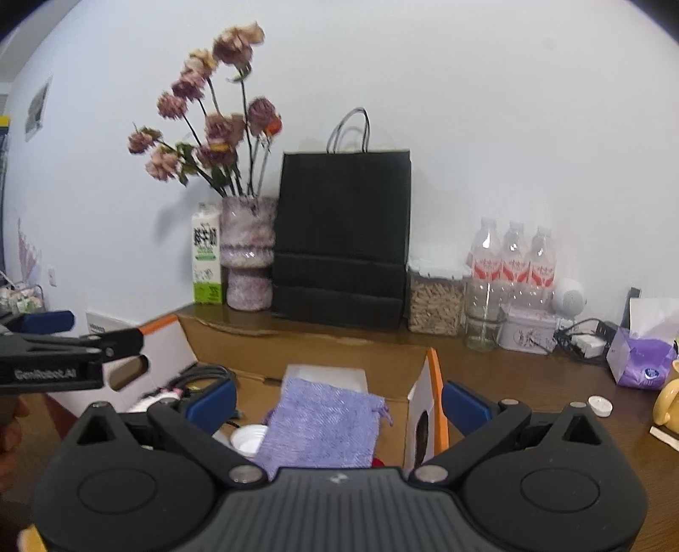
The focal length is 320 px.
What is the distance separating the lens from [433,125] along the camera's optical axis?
0.56m

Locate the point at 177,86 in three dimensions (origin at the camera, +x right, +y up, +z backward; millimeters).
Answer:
(-289, 391, -402)

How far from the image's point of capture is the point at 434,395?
0.25 metres

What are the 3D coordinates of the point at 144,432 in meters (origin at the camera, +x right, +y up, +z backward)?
(-0.058, -0.037, -0.075)

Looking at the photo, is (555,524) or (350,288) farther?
(350,288)

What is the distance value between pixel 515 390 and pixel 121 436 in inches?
17.02

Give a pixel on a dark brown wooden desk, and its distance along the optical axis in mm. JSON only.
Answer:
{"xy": [530, 373], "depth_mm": 418}

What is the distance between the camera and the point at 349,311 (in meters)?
0.59

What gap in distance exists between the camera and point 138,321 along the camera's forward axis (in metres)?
0.93

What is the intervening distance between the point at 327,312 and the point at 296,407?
1.130 ft

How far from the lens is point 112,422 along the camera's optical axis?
6.6 cm

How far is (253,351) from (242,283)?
1.002ft

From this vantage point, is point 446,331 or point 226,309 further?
point 226,309

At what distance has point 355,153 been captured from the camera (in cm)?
52.3

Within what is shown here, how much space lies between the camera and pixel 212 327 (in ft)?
1.25

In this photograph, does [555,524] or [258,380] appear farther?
[258,380]

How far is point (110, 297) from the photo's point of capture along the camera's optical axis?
955 mm

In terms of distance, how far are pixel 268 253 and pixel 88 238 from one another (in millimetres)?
905
